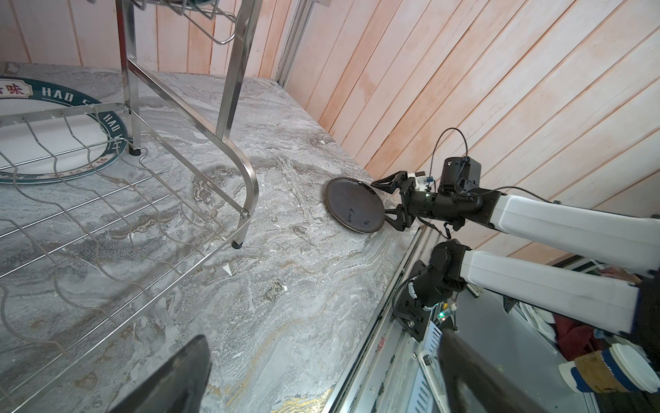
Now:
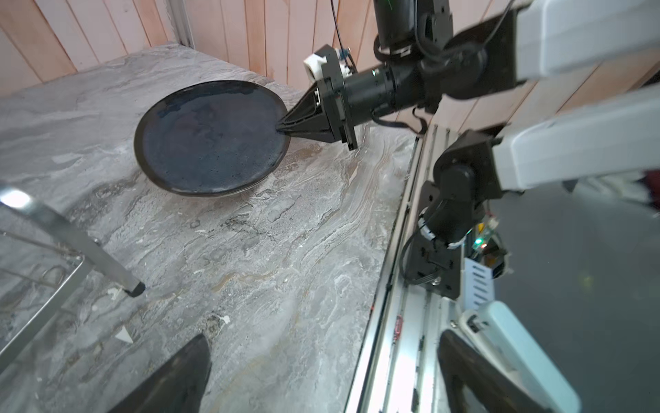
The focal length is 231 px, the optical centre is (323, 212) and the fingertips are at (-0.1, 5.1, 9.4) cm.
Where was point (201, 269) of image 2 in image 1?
[275, 250]
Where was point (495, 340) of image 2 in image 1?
[438, 371]
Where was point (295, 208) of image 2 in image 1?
[335, 238]
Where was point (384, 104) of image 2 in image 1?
[425, 211]
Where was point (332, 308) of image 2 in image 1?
[346, 312]
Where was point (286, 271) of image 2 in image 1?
[324, 276]
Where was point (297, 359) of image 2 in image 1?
[321, 331]
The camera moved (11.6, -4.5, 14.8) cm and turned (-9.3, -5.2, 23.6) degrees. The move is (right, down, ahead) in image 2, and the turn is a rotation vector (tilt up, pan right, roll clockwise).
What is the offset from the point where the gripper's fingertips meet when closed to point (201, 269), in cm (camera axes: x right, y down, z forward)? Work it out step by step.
Same point in image 1: (275, 250)
Lens distortion: small
Corrected for the turn = (275, 250) rotated by (9.3, 5.2, -23.6) degrees = (308, 224)
Disparity in x = 308 - 201 = 107 px
Pixels from centre = 308 - 323 = -15 px
Depth = (focal length × move right - pixels from centre × move ahead) / disparity = (231 × 11.6 - (-15) × 14.8) / 107 = (2679.6 - (-222)) / 107 = 2901.6 / 107 = 27.1 cm
Right of the camera ≈ -14.2 cm
Down from the camera ≈ 6.2 cm
From the fingertips = (right, down, depth) - fingertips = (-14.2, 6.2, 27.1) - (-0.1, 5.1, 9.4) = (-14.1, 1.1, 17.7) cm
If I closed now, would that point be between the fingertips? no
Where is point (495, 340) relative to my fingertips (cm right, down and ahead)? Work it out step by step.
Same point in image 1: (438, 371)
Lens distortion: small, but non-square pixels can throw off triangulation
Depth ≈ 24.4 cm
Right of the camera ≈ 18.3 cm
Down from the camera ≈ 12.6 cm
From the fingertips = (right, down, depth) - fingertips = (18.3, 12.6, 24.4) - (-0.1, 5.1, 9.4) = (18.4, 7.5, 15.0) cm
If I closed now, would that point be between the fingertips? no
